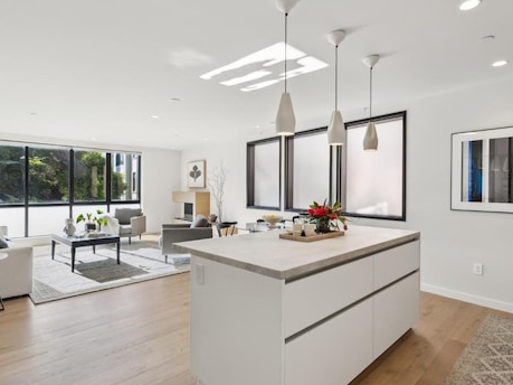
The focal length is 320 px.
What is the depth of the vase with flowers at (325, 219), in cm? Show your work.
Opposite edges: (309, 217), (346, 218)
Actual size ≈ 31.2 cm
Apparent size = √((346 - 309)² + (218 - 217)²) = 37 px
Depth = focal length × actual size / apparent size = 320 × 31.2 / 37 = 269.8 cm
